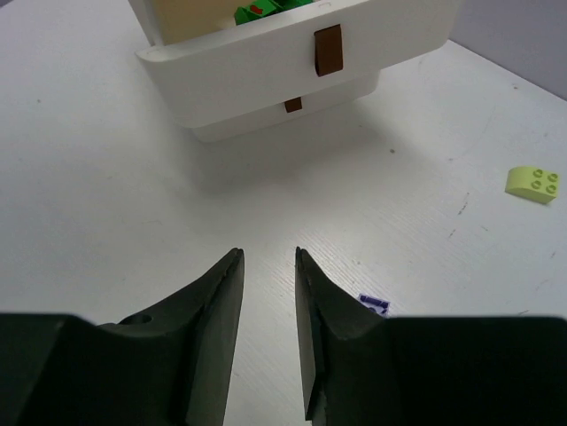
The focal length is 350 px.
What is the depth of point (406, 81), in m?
0.49
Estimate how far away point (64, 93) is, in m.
0.53
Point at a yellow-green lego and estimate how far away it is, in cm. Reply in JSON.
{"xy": [534, 184], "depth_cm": 39.6}
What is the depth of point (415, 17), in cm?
27.2
